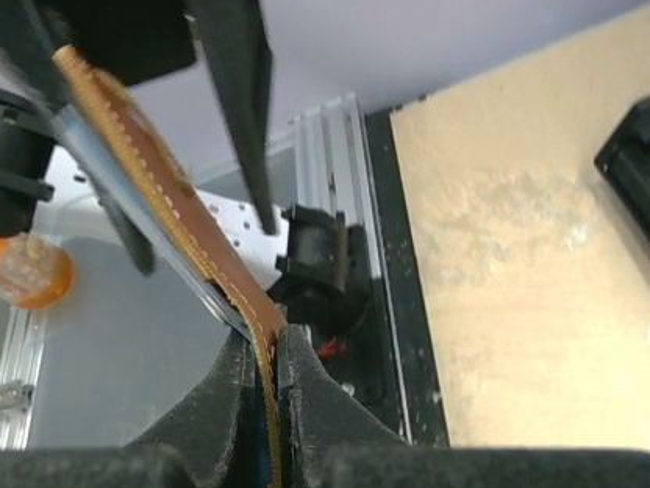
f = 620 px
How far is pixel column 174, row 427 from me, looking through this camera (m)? Approx. 0.082 metres
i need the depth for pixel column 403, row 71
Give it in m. Approx. 0.751 metres
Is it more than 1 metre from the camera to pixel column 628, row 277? No
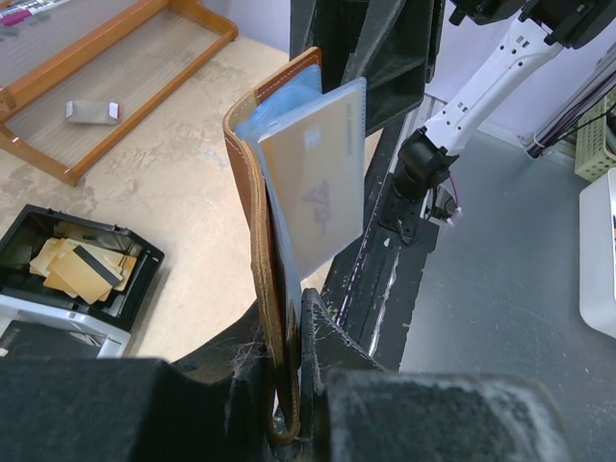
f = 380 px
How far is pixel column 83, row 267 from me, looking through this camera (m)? Approx. 0.521 metres
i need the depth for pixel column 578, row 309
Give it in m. Approx. 0.667 metres
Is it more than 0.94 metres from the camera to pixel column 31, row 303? No
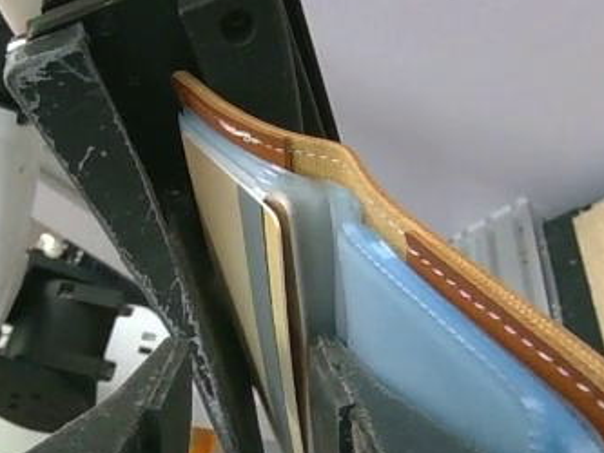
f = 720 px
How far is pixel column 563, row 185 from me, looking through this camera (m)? Approx. 0.696 metres
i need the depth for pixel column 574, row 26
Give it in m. Approx. 0.581 metres
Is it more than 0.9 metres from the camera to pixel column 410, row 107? No
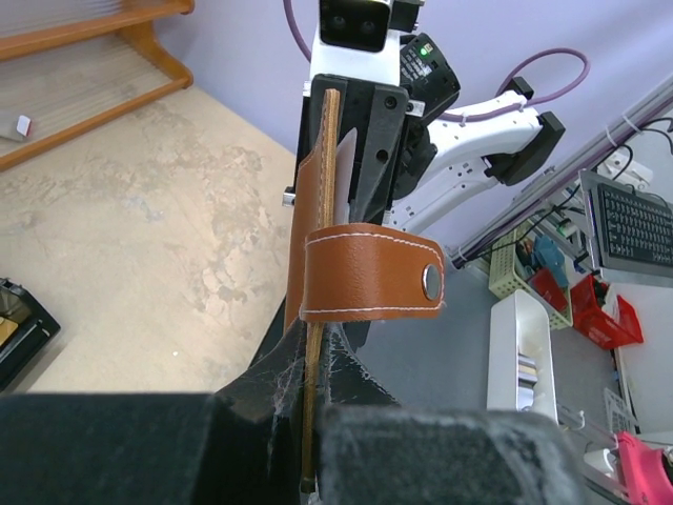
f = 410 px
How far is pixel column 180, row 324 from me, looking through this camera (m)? Approx. 0.574 metres
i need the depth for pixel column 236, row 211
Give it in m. Approx. 0.740 metres
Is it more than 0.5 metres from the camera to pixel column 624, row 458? Yes
